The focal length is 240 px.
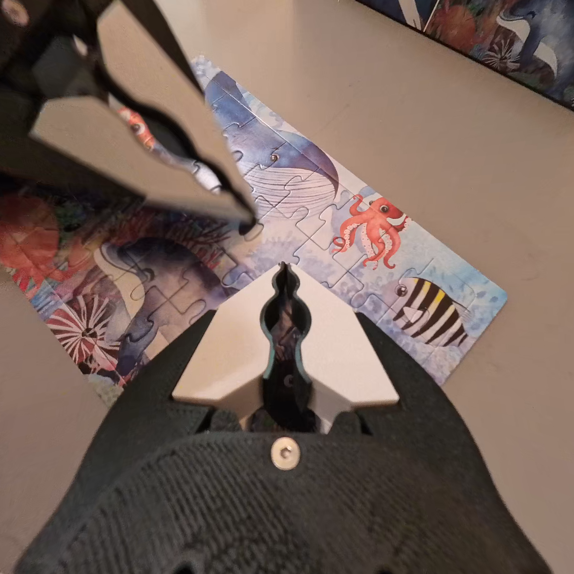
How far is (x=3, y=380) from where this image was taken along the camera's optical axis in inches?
5.49

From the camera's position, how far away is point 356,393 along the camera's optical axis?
66 millimetres

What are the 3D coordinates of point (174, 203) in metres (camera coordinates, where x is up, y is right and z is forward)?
(0.043, -0.058, 0.125)

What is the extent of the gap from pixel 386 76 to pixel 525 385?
249 millimetres

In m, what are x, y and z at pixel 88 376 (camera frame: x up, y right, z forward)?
(-0.052, -0.116, 0.140)

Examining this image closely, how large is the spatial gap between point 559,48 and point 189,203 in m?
0.289

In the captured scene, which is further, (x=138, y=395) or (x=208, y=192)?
(x=208, y=192)

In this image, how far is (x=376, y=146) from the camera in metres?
0.184

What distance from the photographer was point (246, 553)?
0.125 ft

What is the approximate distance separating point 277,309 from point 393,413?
0.195ft

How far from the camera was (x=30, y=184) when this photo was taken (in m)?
0.174

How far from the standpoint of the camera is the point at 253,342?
0.081 meters

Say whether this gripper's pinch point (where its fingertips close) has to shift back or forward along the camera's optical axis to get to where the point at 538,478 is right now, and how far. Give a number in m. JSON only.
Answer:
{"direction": "back", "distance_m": 0.027}

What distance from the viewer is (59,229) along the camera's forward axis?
6.48 inches

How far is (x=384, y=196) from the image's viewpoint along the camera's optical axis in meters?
0.173

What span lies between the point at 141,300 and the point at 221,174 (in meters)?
0.092

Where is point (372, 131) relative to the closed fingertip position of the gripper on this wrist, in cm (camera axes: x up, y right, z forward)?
(10.7, 6.6, 3.6)

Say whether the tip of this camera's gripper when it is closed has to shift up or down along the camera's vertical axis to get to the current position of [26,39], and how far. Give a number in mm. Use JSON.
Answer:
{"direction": "up", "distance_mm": 70}

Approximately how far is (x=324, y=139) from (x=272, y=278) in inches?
5.31

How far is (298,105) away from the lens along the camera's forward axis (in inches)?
7.68

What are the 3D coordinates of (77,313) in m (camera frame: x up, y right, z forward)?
(-0.017, -0.130, 0.150)

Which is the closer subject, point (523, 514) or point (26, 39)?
point (26, 39)

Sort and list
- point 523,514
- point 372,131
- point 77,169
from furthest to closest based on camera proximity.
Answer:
point 372,131 → point 523,514 → point 77,169

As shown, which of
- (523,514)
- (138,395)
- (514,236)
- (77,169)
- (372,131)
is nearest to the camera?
(138,395)

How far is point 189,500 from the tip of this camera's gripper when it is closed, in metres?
0.123

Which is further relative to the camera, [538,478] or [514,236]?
[514,236]

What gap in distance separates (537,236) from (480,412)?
125 mm
